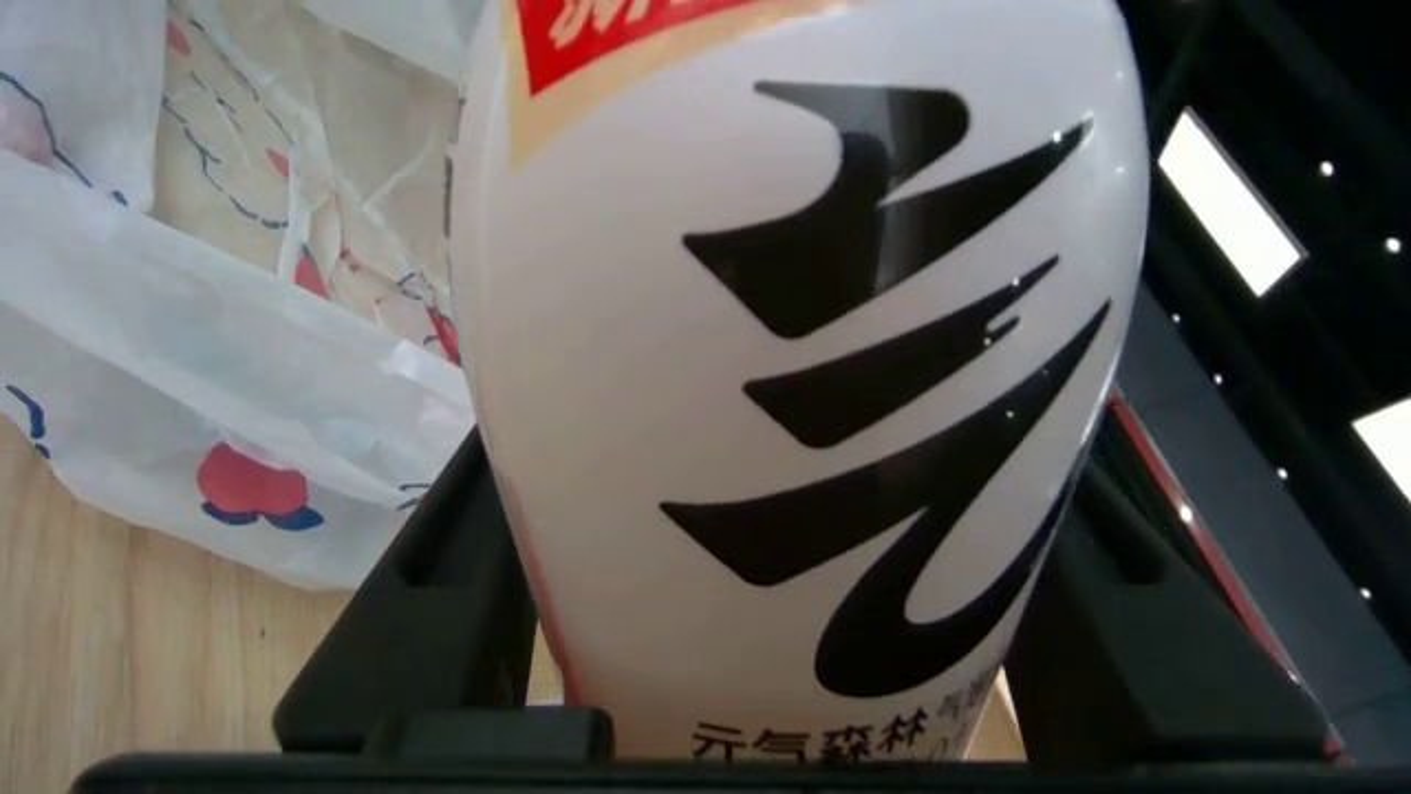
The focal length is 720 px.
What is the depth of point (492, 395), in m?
0.068
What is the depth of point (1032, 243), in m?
0.058
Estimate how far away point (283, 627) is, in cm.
17.6
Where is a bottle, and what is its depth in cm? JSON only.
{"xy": [801, 195], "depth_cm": 5.4}
